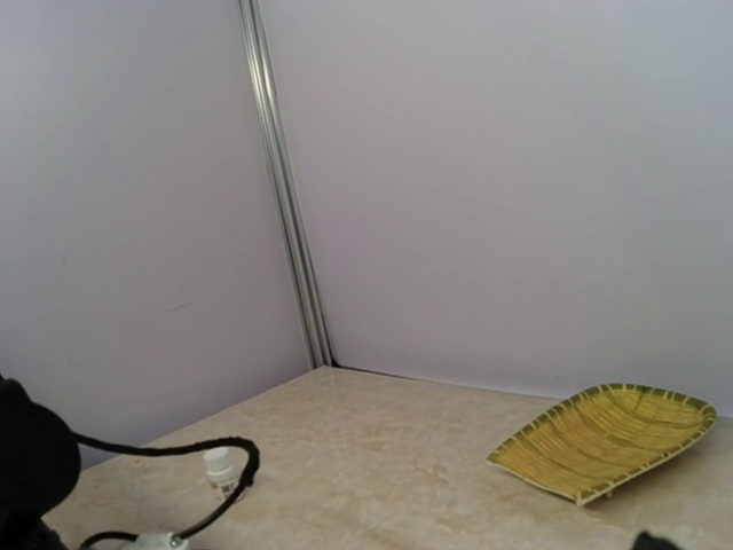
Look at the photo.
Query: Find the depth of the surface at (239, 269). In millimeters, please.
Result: approx. 1016 millimeters
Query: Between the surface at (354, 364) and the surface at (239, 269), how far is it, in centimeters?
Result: approx. 27.1 centimeters
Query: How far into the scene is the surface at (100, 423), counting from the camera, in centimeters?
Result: approx. 84.0 centimeters
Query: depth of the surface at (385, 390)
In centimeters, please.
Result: approx. 88.2 centimeters
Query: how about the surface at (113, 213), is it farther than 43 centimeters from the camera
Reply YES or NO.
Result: YES
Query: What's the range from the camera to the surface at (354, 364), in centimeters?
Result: approx. 106.9 centimeters
